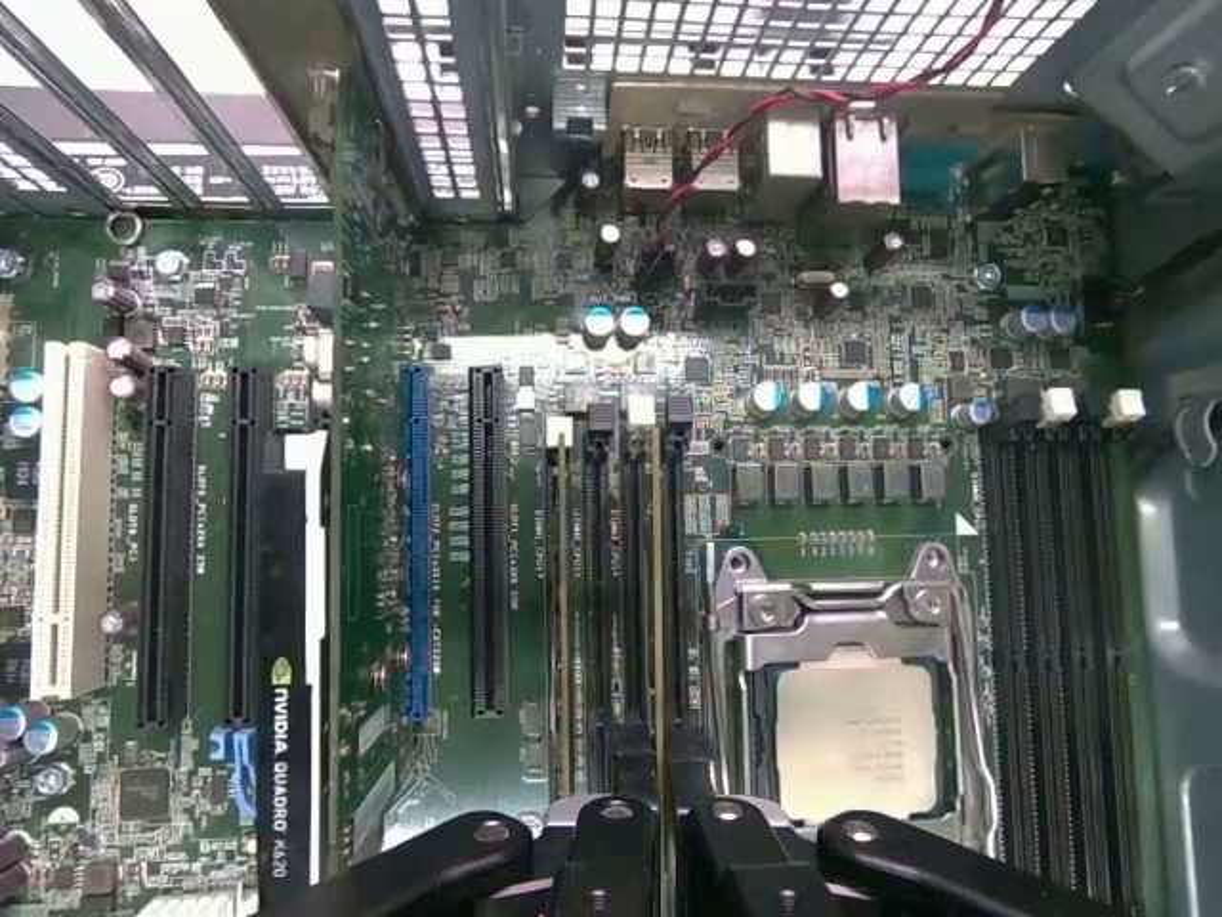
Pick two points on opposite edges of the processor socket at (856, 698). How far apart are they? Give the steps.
Actual size ≈ 7.4 cm
Endpoints: (713, 702), (980, 696)
Size in the image = √((980 − 713)² + (702 − 696)²) = 267 px
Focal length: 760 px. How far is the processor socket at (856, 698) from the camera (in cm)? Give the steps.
Depth = focal length × actual size / size in the image = 760 × 7.4 / 267 = 21.1 cm
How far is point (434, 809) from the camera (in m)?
0.194
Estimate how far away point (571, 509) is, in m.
0.202
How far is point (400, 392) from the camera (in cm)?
17.9
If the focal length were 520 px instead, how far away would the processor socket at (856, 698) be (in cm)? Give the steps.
Depth = focal length × actual size / size in the image = 520 × 7.4 / 267 = 14.4 cm
